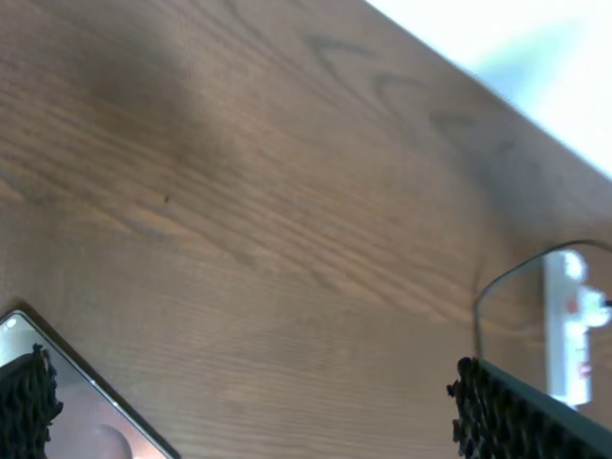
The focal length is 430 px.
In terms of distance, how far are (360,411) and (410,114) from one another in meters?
0.34

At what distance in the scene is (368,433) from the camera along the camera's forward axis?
406 millimetres

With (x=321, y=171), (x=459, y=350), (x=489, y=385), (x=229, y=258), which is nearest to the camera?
(x=489, y=385)

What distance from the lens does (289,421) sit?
14.08 inches

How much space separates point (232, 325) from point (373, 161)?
24.2 cm

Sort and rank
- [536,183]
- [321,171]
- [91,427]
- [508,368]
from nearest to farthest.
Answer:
[91,427] < [321,171] < [508,368] < [536,183]

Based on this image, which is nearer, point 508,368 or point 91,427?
point 91,427

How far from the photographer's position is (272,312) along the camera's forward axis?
14.42 inches

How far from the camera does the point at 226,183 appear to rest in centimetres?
36.0

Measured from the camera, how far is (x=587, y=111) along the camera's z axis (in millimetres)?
678

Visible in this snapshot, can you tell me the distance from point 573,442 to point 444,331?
44.9cm

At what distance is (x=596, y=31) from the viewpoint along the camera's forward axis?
21.10 inches

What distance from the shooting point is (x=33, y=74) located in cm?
28.2

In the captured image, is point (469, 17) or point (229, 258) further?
point (469, 17)

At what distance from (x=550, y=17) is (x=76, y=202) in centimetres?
55.3

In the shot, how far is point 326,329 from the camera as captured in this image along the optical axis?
398 mm

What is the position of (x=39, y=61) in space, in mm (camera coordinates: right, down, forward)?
(-191, -121, 286)

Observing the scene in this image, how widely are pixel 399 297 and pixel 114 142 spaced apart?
0.32m

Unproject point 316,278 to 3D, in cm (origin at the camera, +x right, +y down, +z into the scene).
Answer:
(0.9, 4.6, 40.1)

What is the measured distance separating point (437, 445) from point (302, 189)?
30.6 centimetres

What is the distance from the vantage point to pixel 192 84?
0.36 m

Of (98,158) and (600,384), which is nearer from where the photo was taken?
(98,158)

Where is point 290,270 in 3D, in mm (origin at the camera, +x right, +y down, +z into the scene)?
(-15, 37, 385)
